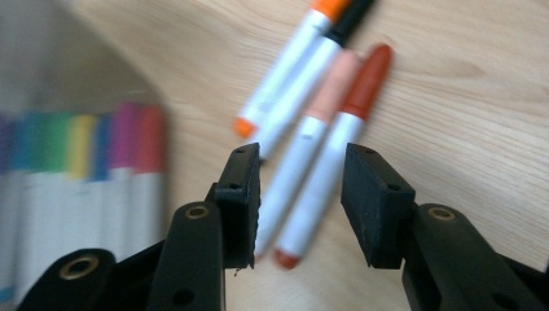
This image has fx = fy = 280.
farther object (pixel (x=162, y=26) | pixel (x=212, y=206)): pixel (x=162, y=26)
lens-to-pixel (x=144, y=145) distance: 0.18 m
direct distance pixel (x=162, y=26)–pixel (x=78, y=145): 0.11 m
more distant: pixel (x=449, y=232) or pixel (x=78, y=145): pixel (x=78, y=145)
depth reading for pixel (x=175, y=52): 0.21 m
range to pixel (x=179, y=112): 0.20 m
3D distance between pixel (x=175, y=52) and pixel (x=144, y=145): 0.08 m
